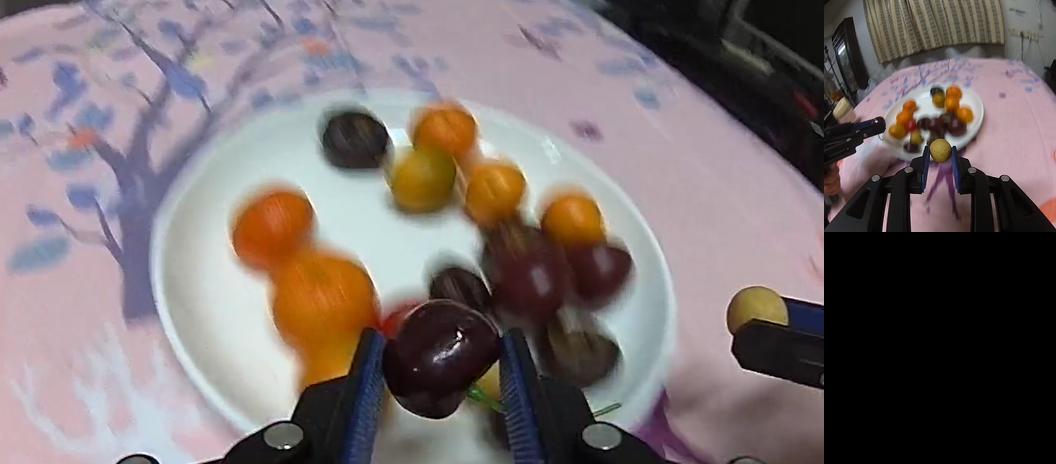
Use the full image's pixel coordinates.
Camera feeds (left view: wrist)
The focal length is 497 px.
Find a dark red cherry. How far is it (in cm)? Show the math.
Location: (442, 366)
Opposite edges: (397, 402), (475, 310)
Apparent size = √((475 − 397)² + (402 − 310)²) = 121 px
Real size ≈ 2.8 cm
Depth = focal length × real size ÷ apparent size = 497 × 2.8 ÷ 121 = 11.5 cm
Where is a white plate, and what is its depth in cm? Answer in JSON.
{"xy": [206, 208], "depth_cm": 23.6}
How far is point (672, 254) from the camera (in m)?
0.302
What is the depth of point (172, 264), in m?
0.197
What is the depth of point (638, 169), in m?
0.370
